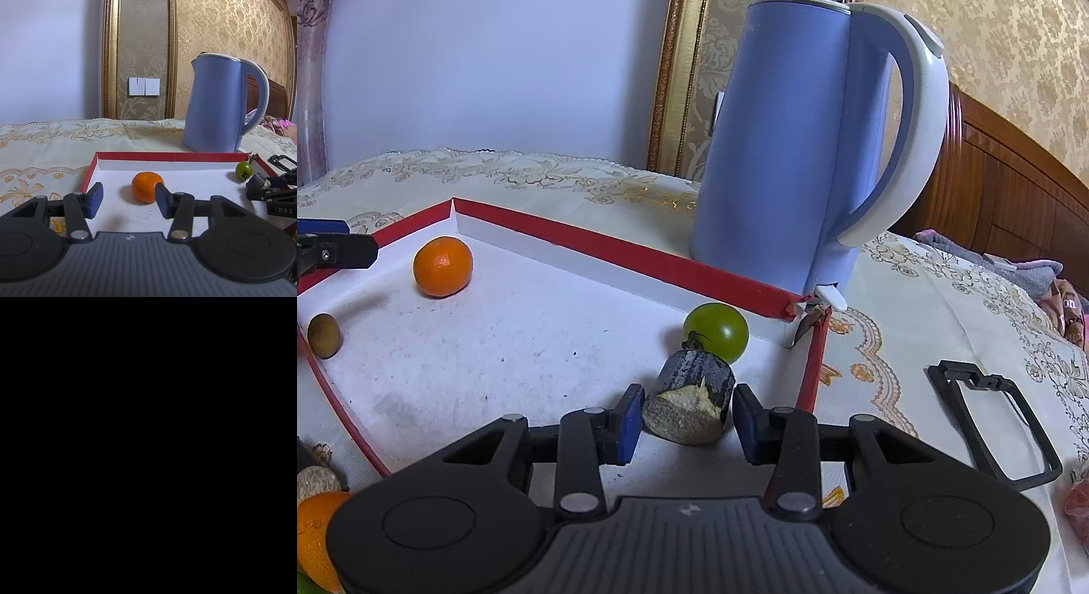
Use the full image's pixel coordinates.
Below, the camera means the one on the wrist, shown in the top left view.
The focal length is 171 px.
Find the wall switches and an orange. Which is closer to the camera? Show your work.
Wall switches: pixel (144, 86), depth ≈ 83.1 cm
Orange: pixel (146, 190), depth ≈ 20.9 cm
Depths: 20.9 < 83.1
Closer to the camera: orange
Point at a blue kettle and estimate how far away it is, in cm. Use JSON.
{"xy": [215, 103], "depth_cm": 32.1}
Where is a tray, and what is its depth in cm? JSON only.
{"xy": [195, 186], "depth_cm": 25.4}
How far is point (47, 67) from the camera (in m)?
0.712
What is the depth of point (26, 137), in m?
0.414
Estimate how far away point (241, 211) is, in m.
0.071
